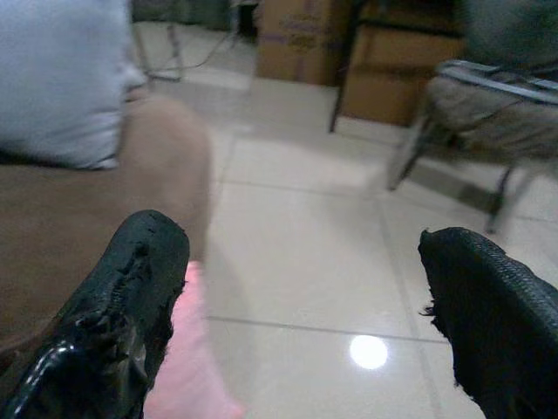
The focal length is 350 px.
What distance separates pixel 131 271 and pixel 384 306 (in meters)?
0.921

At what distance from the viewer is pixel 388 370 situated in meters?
0.778

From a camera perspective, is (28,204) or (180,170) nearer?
(28,204)

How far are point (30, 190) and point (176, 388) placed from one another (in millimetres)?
323

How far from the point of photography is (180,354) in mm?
437

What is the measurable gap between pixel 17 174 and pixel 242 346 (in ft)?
1.745

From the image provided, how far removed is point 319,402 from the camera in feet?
2.312

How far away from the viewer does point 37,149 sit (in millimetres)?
487

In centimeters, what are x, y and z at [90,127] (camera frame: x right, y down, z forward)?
(-26.6, -11.0, 49.9)

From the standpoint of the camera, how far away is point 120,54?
20.27 inches

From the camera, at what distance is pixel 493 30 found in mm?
1049

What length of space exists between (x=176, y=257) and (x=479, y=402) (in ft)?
0.253

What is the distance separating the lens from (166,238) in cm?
8.8

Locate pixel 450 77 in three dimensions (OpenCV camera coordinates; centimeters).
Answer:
(52.9, -39.8, 109.4)

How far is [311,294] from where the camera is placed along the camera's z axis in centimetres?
90.8

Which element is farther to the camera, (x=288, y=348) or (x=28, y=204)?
(x=288, y=348)

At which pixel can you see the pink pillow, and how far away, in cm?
(187, 375), 45.6 cm

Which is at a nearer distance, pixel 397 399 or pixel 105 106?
pixel 105 106
